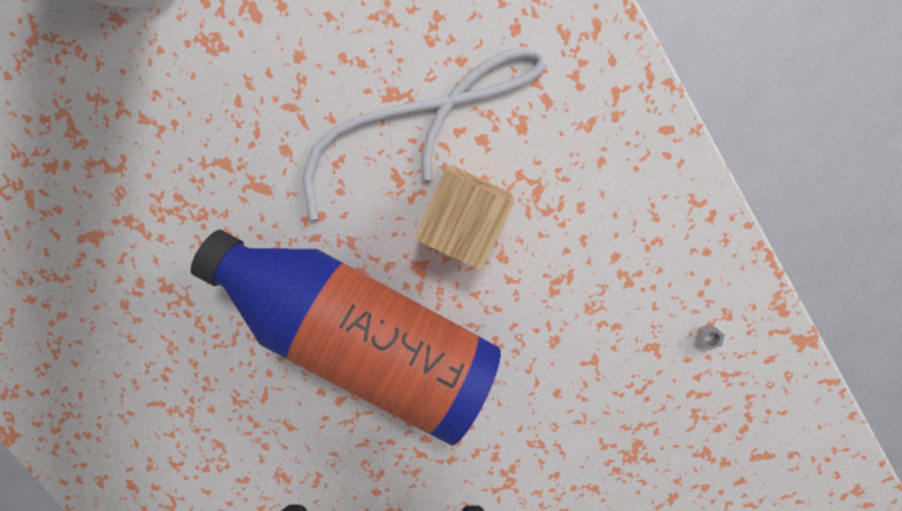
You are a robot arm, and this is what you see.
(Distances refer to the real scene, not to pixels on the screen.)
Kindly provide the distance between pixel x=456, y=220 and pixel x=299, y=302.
~0.091 m.

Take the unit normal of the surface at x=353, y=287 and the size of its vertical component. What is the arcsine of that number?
~23 deg.

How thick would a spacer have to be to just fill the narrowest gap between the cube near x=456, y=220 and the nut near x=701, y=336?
~0.138 m.

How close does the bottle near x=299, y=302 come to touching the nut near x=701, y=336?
~0.120 m.

